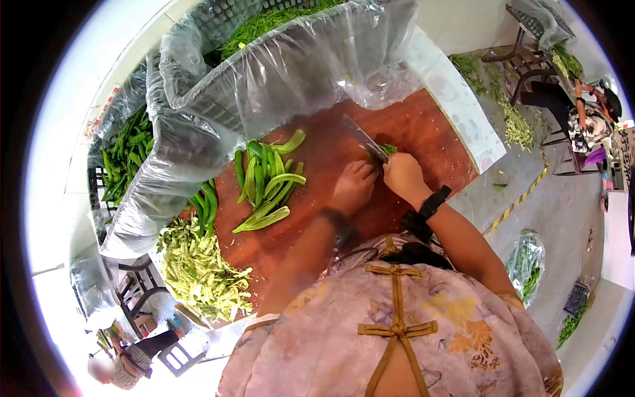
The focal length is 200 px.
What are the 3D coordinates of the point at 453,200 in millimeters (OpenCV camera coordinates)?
(739, -63, 1124)

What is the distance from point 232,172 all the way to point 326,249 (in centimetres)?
32.0

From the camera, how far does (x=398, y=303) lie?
219 mm

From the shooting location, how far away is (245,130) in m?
0.40

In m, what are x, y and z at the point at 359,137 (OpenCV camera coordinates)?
(0.058, -0.175, 0.464)

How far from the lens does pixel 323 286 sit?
0.26 meters

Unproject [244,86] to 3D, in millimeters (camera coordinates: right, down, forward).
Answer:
(-148, -199, 260)

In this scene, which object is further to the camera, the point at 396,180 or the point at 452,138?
the point at 452,138

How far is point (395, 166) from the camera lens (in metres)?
0.37

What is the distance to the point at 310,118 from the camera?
0.47 meters

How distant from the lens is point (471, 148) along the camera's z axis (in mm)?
470

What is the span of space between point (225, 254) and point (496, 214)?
1663 mm

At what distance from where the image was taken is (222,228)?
491 mm

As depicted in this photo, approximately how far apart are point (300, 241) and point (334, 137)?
0.854 feet

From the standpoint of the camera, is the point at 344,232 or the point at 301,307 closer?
the point at 301,307

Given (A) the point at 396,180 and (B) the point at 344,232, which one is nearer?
(A) the point at 396,180

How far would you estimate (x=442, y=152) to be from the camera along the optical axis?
46.2 cm

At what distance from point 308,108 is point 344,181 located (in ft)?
0.62

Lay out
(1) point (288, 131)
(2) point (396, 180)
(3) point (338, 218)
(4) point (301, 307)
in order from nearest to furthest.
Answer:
1. (4) point (301, 307)
2. (2) point (396, 180)
3. (3) point (338, 218)
4. (1) point (288, 131)

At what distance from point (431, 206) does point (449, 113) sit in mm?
331

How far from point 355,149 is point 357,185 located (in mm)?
99

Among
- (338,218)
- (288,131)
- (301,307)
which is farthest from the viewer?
(288,131)

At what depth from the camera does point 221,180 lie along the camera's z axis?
47.7 cm
